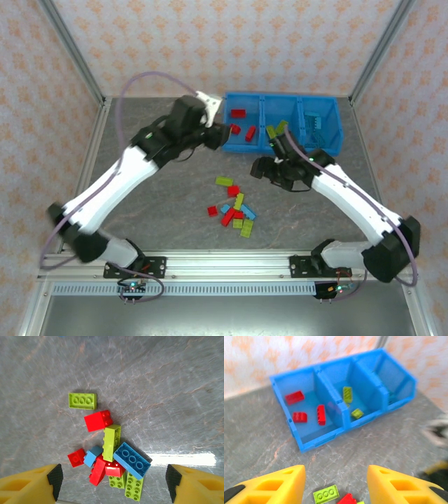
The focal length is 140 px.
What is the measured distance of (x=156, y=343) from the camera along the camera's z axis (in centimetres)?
21.8

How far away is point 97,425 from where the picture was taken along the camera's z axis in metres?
0.25

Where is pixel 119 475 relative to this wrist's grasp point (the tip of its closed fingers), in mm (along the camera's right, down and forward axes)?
(10, 69, 159)

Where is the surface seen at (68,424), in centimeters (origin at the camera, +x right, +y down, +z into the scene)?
(-10.6, 1.3, 32.3)

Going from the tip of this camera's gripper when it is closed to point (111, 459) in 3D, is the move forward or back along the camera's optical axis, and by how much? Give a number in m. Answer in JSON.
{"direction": "forward", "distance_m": 0.158}

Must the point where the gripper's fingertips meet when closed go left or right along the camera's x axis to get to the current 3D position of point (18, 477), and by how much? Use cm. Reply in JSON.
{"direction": "left", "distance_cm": 5.0}

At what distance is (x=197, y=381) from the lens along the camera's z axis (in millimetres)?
204

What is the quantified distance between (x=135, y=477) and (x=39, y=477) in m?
0.22

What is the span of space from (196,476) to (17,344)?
1.512 ft

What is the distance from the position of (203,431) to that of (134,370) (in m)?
0.15

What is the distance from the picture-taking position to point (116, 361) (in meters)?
0.25

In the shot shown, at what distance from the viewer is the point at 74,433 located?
32.0 centimetres

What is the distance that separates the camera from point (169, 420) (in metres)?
0.23

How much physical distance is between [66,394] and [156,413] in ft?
0.66

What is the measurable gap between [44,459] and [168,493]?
32.3 centimetres

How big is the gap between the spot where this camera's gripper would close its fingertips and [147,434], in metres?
0.17

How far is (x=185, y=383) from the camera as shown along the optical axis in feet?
0.69

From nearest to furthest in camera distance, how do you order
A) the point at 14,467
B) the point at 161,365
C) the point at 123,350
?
the point at 161,365, the point at 123,350, the point at 14,467

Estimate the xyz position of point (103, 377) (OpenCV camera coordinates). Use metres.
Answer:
(-0.019, -0.080, 0.266)

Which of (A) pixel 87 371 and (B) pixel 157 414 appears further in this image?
(A) pixel 87 371

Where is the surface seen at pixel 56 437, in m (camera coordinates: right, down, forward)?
(-0.145, 0.049, 0.347)

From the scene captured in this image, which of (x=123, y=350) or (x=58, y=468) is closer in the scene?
(x=58, y=468)

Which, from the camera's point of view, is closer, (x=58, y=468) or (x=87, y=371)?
(x=58, y=468)

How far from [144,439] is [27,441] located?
34.4 centimetres

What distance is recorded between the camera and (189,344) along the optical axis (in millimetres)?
201

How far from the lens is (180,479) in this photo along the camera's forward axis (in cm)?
7.6

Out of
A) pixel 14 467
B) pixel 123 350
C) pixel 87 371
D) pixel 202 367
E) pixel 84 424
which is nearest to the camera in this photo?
pixel 202 367
